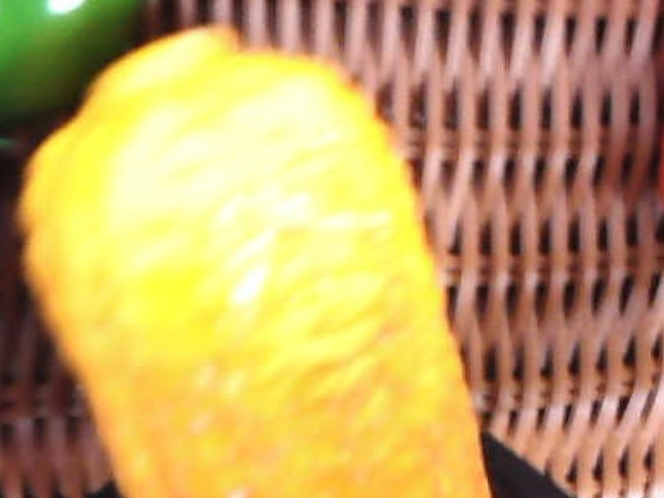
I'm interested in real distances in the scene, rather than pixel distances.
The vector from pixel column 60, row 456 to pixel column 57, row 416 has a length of 7 mm.
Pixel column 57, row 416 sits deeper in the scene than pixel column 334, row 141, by 48 mm.
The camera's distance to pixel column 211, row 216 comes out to 77 mm.
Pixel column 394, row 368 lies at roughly 82 mm from the camera.
